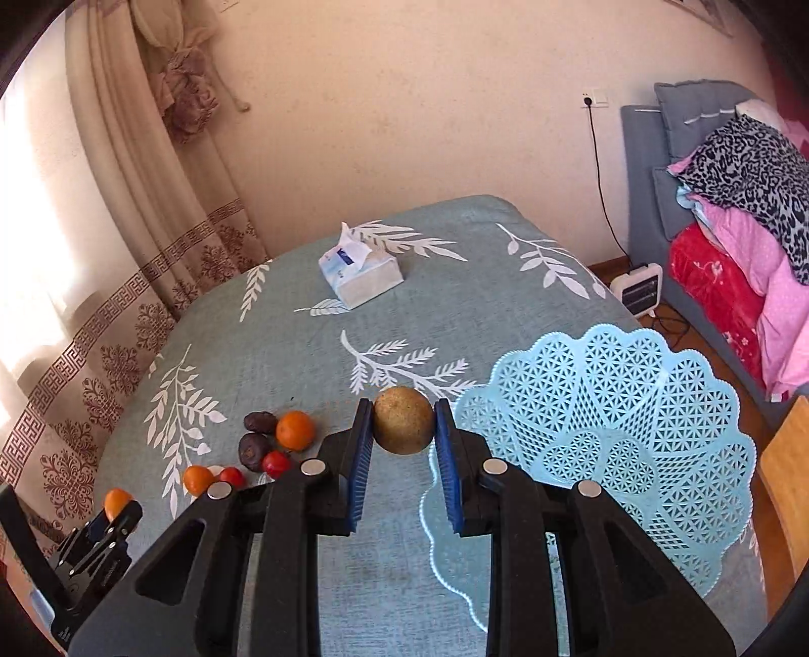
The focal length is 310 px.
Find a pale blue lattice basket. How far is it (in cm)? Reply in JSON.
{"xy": [633, 416], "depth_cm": 18.2}
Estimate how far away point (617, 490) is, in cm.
15.6
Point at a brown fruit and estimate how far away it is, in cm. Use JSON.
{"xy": [403, 411], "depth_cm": 11.1}
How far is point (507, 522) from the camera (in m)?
0.06
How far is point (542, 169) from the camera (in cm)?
108.1
